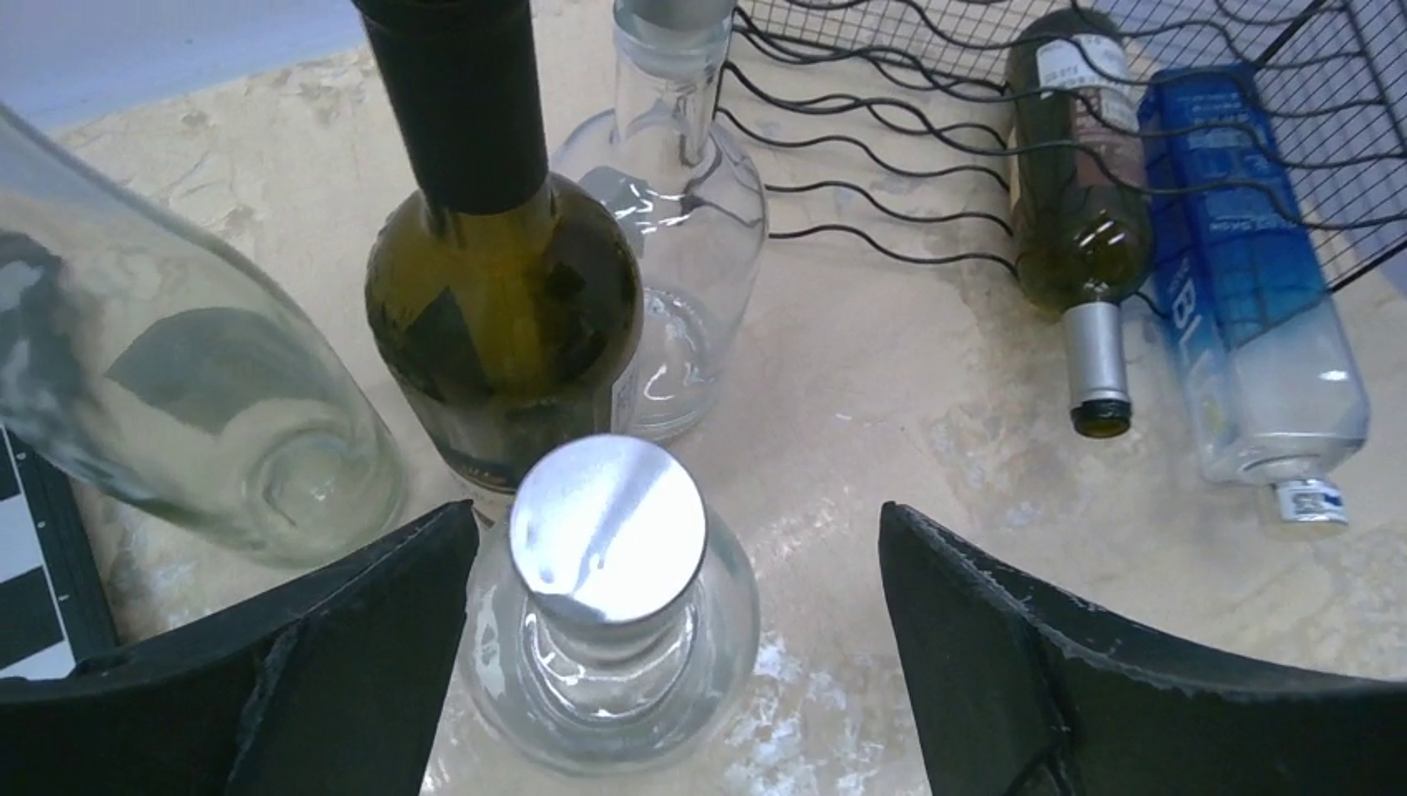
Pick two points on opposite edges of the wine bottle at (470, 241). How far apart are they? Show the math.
Real span ≈ 6.0 cm
Edge pixels: (366, 285), (587, 194)
Apparent span = √((587 − 366)² + (285 − 194)²) = 239 px
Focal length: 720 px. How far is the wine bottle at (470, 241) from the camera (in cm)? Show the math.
Depth = focal length × real span ÷ apparent span = 720 × 6.0 ÷ 239 = 18.1 cm
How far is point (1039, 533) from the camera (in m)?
0.389
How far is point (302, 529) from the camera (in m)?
0.287
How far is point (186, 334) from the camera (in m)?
0.190
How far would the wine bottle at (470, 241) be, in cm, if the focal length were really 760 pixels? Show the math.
Depth = focal length × real span ÷ apparent span = 760 × 6.0 ÷ 239 = 19.1 cm
